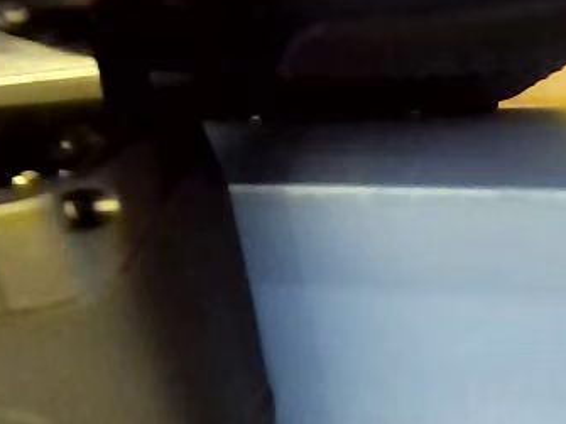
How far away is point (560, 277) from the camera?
0.248ft

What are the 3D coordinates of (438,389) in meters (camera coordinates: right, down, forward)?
(0.030, 0.034, 0.095)

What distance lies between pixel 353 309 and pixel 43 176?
0.05 m

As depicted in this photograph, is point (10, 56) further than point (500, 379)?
No

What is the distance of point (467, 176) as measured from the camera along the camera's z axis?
7.3 cm

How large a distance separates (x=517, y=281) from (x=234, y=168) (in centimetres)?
4.7

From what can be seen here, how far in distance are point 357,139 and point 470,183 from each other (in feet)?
0.07

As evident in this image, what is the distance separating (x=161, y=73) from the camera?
65mm

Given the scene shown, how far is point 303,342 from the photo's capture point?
0.301 feet

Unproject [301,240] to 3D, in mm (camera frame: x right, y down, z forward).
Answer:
(3, 5, 80)

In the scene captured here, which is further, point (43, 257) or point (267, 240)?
point (267, 240)

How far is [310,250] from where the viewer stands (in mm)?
81

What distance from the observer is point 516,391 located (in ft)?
0.30

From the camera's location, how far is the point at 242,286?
0.230 feet

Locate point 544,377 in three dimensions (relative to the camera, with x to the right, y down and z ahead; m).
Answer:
(0.048, 0.030, 0.089)

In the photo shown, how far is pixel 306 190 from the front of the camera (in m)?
0.08

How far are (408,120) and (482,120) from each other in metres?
0.01

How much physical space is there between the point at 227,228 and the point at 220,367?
0.02m

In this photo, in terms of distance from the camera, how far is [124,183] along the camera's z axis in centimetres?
5.3

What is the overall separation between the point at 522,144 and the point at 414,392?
0.05m

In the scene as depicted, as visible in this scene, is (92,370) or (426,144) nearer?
(92,370)
